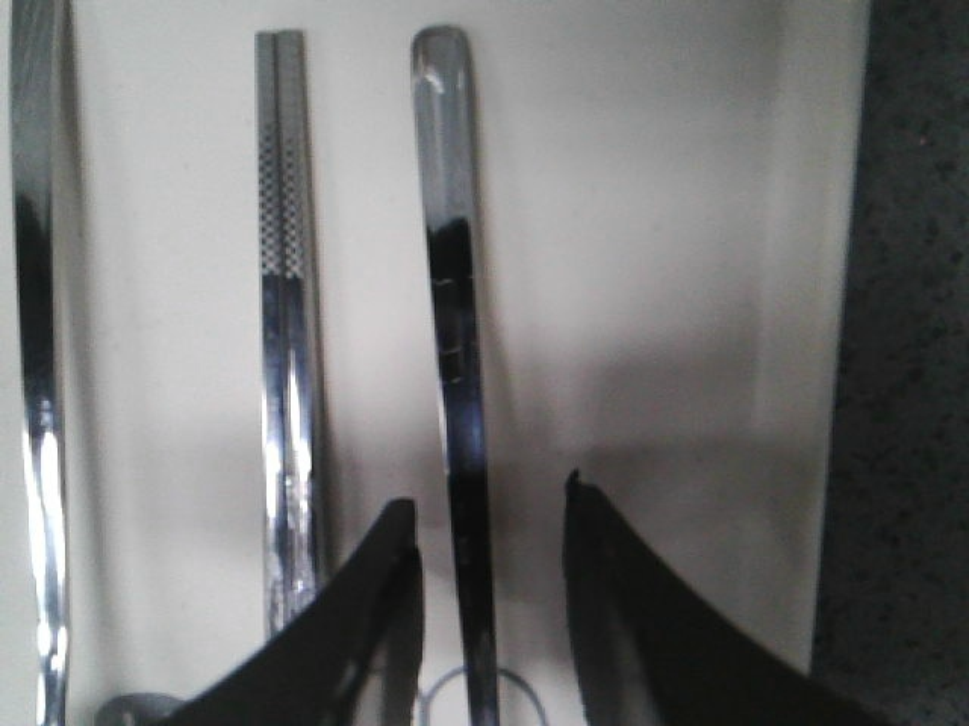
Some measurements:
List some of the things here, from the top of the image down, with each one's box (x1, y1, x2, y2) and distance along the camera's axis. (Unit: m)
white tray: [0, 0, 868, 726]; 0.121 m
metal tweezers: [256, 30, 326, 635]; 0.133 m

